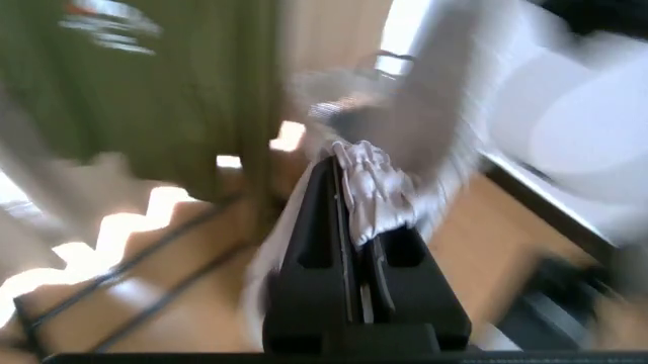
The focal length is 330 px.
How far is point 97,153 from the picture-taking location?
27.67 inches

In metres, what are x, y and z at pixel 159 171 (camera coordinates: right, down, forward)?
(-0.338, -0.021, 0.696)

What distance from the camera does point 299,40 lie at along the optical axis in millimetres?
1043

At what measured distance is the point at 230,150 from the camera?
1.989ft

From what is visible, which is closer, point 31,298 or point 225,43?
point 225,43

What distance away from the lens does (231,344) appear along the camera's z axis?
36.72 inches

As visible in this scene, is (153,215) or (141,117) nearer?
(141,117)

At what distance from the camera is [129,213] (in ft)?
3.362

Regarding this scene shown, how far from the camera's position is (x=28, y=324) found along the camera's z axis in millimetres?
886

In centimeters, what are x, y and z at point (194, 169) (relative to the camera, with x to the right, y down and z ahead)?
(-24.8, -2.4, 65.6)

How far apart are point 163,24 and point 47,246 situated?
2.427 ft

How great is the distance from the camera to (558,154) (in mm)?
1247

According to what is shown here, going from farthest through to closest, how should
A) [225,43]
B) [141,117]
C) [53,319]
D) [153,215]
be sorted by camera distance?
1. [153,215]
2. [53,319]
3. [141,117]
4. [225,43]

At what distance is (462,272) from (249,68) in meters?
1.012

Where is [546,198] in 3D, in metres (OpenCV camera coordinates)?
(0.916, 0.070, 1.354)

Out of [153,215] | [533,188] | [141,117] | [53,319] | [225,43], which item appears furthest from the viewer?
[533,188]

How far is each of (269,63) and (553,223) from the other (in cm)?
135.3

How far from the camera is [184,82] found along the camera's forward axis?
48.1 centimetres

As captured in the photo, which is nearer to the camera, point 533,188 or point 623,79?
point 623,79

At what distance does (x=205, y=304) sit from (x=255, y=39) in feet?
2.716

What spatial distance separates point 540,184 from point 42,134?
5.264 ft

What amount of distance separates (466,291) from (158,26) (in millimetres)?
1113

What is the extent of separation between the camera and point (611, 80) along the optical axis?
3.368 ft
